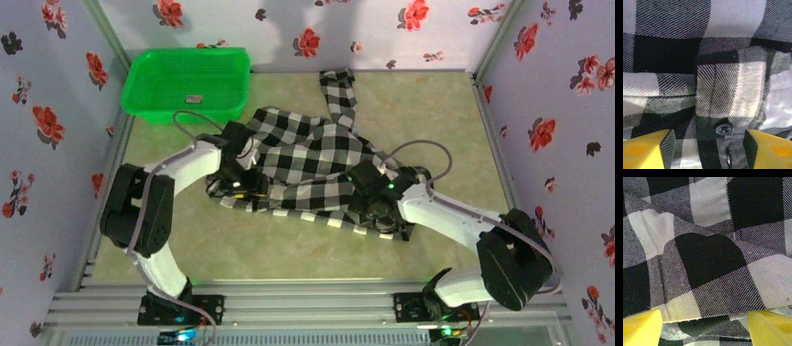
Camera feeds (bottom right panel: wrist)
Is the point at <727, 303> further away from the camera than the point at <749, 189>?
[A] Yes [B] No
B
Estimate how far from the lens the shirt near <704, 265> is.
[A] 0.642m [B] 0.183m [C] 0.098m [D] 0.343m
C
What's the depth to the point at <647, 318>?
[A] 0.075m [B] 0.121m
A
